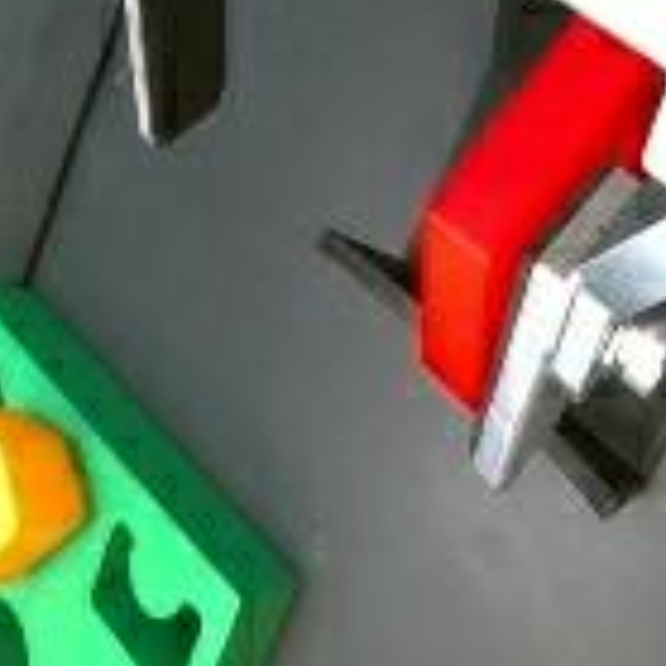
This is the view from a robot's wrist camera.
**Between the surface at (179,31) and the surface at (189,634), what's the distance? Tell me briefly.**
Around 293 millimeters.

**Looking at this photo, what's the depth of the surface at (625,615)? Tell me briefly.**
Approximately 290 millimeters.

**What's the distance to the surface at (122,289) from the camera position? Tell me briefly.**
That's 422 millimeters.

**Compute the depth of the surface at (424,404) in camera coordinates. Tell me briefly.**
It's 334 millimeters away.

**Compute the depth of the surface at (21,433) in camera coordinates. Tell me briefly.**
The depth is 340 millimeters.

